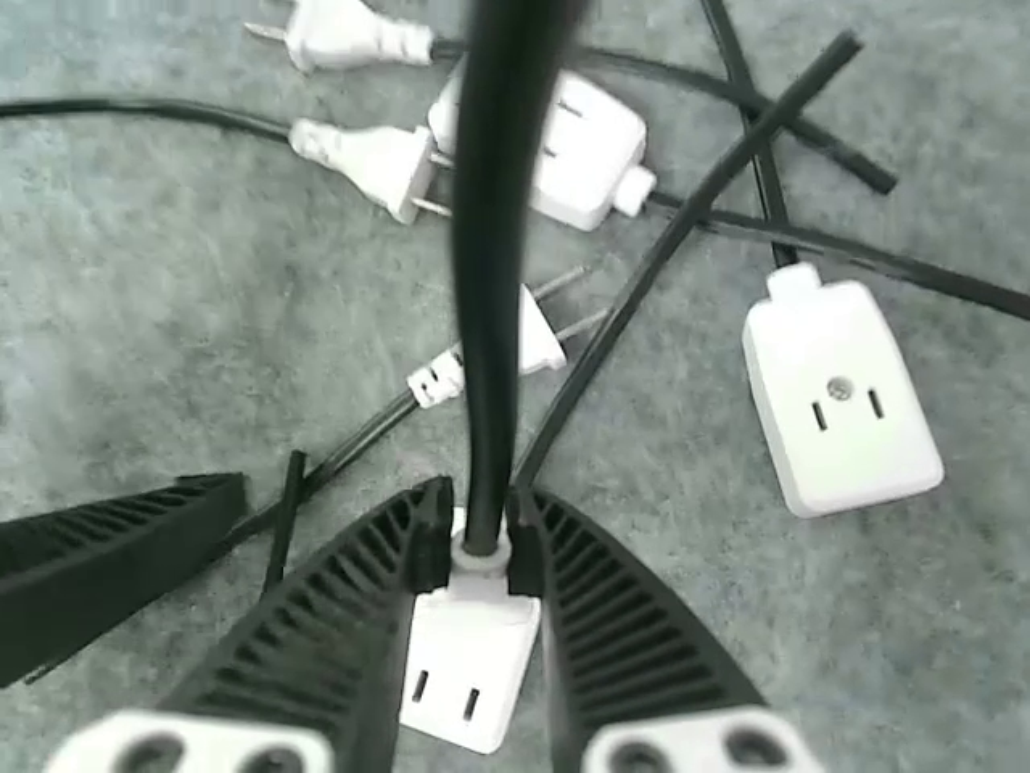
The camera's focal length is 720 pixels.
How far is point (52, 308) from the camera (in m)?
0.212
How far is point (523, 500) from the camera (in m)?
0.126
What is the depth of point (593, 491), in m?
0.183
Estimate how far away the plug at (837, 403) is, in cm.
16.4
